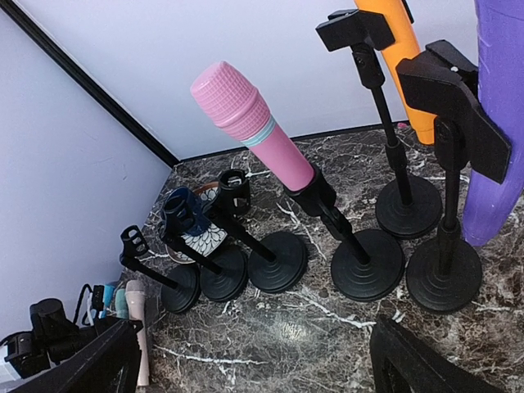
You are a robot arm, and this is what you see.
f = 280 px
**Question:** gripper needs to line up with the dark blue mug. which way should it move sideways, left or right?
**Answer:** left

**Question:** The pink microphone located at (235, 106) is fixed in place. Closer to the camera or farther from it: which way does the dark blue mug have to go to reach it?
**Answer:** closer

**Question:** To narrow the gripper's gap from the pink microphone, is a move to the left or to the right needed?
**Answer:** left

**Question:** up or down in the image to move the gripper toward the pink microphone?
**Answer:** up

**Question:** quick one: in the image, would the dark blue mug go down or up to get to the pink microphone?
**Answer:** up

